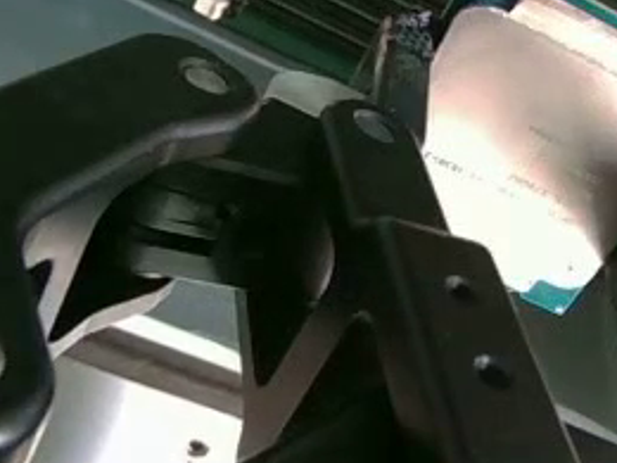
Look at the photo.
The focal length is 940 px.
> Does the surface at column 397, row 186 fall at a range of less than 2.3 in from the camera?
no
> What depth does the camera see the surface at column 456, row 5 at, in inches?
approximately 5.3 in
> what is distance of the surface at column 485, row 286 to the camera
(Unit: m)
approximately 0.089 m
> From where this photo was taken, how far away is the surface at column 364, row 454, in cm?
approximately 7.6 cm
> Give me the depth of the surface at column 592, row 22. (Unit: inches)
approximately 5.2 in
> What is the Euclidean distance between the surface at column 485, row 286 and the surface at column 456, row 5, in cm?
approximately 5.9 cm
